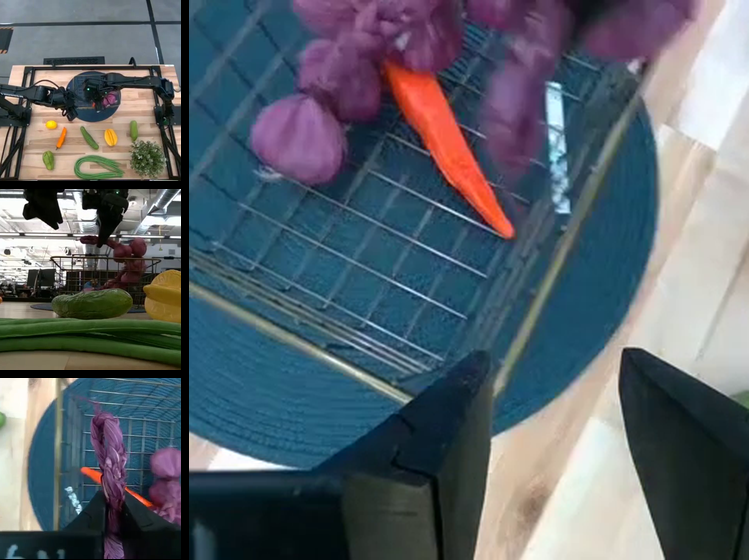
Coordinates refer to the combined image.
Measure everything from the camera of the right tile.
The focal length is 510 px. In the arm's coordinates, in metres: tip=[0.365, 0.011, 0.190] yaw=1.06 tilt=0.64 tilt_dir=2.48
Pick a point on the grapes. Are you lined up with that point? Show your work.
Grapes: pixel (343, 70)
Spot straight below the gripper: (492, 411)
Offset right in the picture ≈ -0.089 m
Offset up in the picture ≈ 0.185 m
Picture right, in the arm's axes = (cos(yaw), sin(yaw)) = (cos(1.06), sin(1.06)) = (0.489, 0.872)
Picture up, in the arm's axes = (-sin(yaw), cos(yaw)) = (-0.872, 0.489)
Move = offset right × picture right + offset up × picture up = -0.089 × (0.489, 0.872) + 0.185 × (-0.872, 0.489) = (-0.205, 0.013) m
New position = tip + move = (0.365, 0.011) + (-0.205, 0.013) = (0.160, 0.024) m
Length of the move = √((-0.205)² + 0.013²) = 0.205 m
Lined up (within 0.02 m)? 0.205 ≥ 0.02, so no
